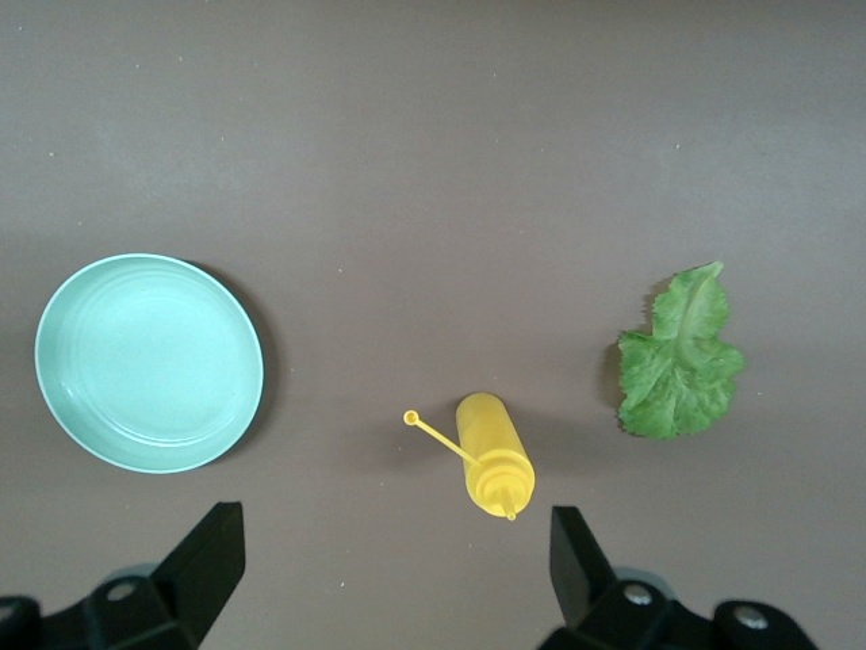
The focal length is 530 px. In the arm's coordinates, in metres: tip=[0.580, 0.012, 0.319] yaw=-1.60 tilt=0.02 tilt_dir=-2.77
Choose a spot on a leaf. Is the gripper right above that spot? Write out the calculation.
Leaf: at (678, 373)
Going straight down, the gripper lands at: (418, 345)
Error right in the picture ≈ 0.237 m
Error up in the picture ≈ -0.026 m
Picture right, in the arm's axes = (cos(yaw), sin(yaw)) = (cos(-1.60), sin(-1.60)) = (-0.029, -1.000)
Picture up, in the arm's axes = (-sin(yaw), cos(yaw)) = (1.000, -0.029)
Move = error right · picture right + error up · picture up = 0.237 · (-0.029, -1.000) + (-0.026) · (1.000, -0.029) = (-0.033, -0.236) m
Target = tip + move = (0.580, 0.012) + (-0.033, -0.236) = (0.547, -0.224) m
Length of the move = √((-0.033)² + (-0.236)²) = 0.238 m
Lined up (within 0.02 m)? 0.238 ≥ 0.02, so no
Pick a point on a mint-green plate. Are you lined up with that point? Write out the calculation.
Mint-green plate: at (152, 369)
Going straight down, the gripper lands at: (418, 345)
Error right in the picture ≈ -0.245 m
Error up in the picture ≈ -0.019 m
Picture right, in the arm's axes = (cos(yaw), sin(yaw)) = (cos(-1.60), sin(-1.60)) = (-0.029, -1.000)
Picture up, in the arm's axes = (-sin(yaw), cos(yaw)) = (1.000, -0.029)
Move = error right · picture right + error up · picture up = -0.245 · (-0.029, -1.000) + (-0.019) · (1.000, -0.029) = (-0.012, 0.246) m
Target = tip + move = (0.580, 0.012) + (-0.012, 0.246) = (0.568, 0.258) m
Length of the move = √((-0.012)² + 0.246²) = 0.246 m
Lined up (within 0.02 m)? 0.246 ≥ 0.02, so no
